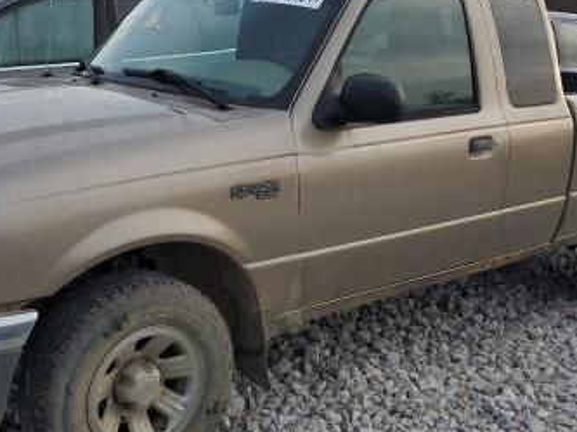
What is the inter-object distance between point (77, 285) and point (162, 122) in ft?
2.23

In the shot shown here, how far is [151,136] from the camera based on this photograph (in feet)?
10.1

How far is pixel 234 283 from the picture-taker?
3.40 metres

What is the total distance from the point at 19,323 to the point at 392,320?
2680 millimetres

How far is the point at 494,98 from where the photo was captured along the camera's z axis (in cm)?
422

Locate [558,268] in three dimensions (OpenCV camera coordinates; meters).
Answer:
(1.92, 0.37, 6.21)

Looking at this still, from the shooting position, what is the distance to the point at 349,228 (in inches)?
143

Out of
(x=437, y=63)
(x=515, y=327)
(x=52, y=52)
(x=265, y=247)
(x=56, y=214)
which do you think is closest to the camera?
(x=56, y=214)

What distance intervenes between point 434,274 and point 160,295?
63.4 inches

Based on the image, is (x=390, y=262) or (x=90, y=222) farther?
(x=390, y=262)

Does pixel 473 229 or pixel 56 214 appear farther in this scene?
pixel 473 229

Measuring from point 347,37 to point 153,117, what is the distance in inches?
36.3

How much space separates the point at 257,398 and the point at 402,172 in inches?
48.9

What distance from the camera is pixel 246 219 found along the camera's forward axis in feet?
10.7

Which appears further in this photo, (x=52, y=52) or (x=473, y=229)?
(x=52, y=52)

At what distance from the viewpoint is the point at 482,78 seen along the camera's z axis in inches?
165

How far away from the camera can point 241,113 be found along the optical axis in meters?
3.39

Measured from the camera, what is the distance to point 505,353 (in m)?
4.75

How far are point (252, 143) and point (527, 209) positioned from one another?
185 centimetres

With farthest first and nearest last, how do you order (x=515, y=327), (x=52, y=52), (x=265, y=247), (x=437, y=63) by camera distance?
(x=52, y=52) > (x=515, y=327) > (x=437, y=63) > (x=265, y=247)

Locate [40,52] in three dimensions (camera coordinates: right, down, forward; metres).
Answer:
(-1.78, -1.17, 6.16)

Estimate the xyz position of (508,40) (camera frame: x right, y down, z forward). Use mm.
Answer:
(1092, -869, 4362)

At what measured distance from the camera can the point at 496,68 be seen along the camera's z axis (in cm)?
425
